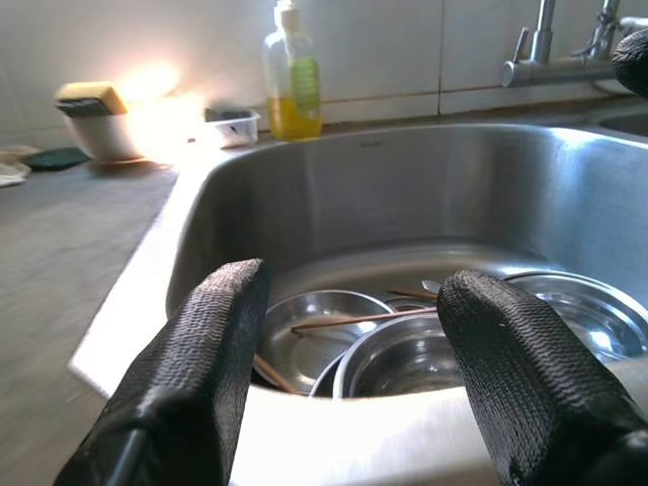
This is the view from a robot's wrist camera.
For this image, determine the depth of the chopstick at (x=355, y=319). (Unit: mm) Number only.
471
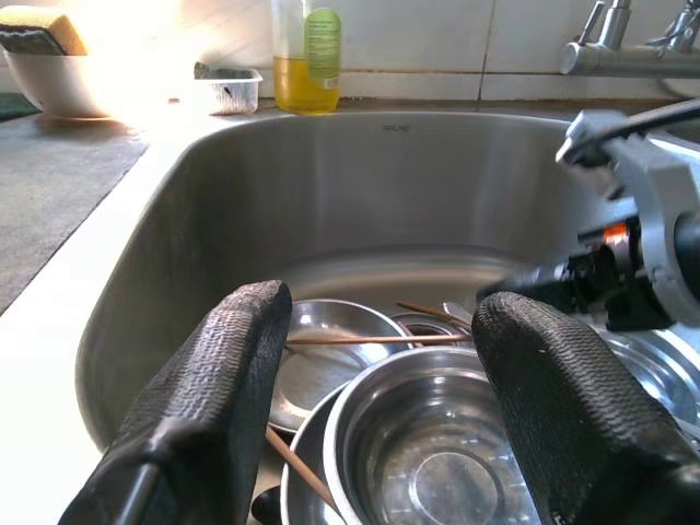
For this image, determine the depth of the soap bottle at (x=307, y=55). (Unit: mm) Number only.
442
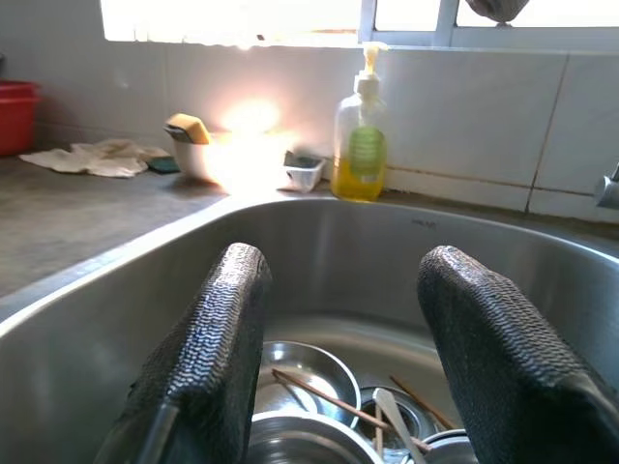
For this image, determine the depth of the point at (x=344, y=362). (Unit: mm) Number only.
507
